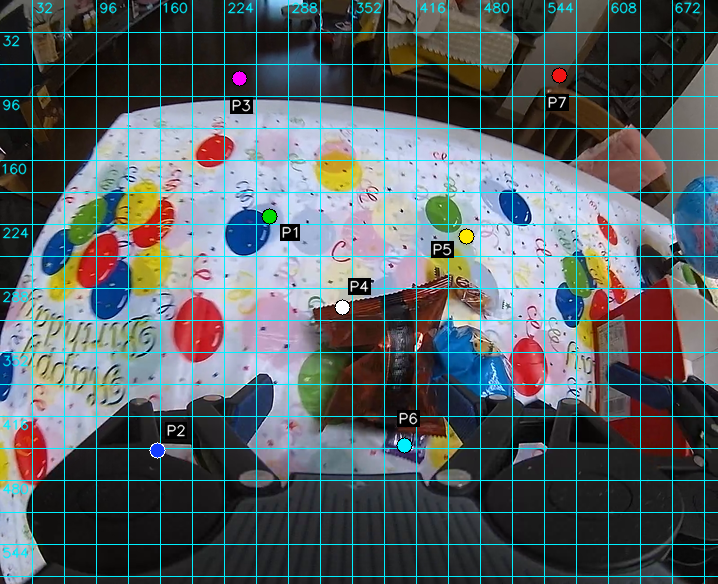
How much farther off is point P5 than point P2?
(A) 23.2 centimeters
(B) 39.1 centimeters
(A)
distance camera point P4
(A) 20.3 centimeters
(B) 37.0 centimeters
(A)
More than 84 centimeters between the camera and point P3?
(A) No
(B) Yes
(B)
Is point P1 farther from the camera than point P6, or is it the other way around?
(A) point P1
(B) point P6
(A)
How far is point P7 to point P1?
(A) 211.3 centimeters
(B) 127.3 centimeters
(A)
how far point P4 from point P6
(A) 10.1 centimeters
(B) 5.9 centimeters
(A)
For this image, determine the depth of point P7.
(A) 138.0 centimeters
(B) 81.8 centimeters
(A)
